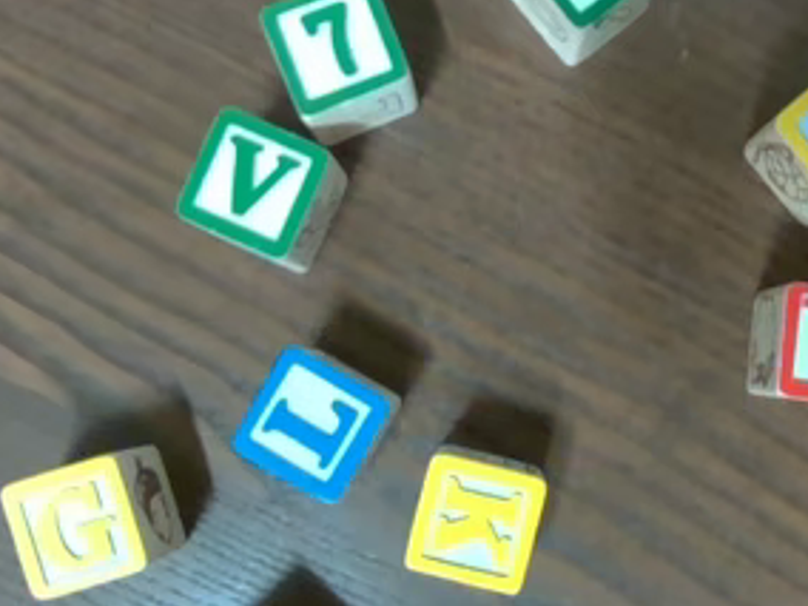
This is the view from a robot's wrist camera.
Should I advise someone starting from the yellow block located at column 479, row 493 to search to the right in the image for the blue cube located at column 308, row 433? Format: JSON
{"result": "no"}

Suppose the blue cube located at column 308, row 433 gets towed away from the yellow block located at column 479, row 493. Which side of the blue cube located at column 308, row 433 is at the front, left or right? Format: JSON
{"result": "left"}

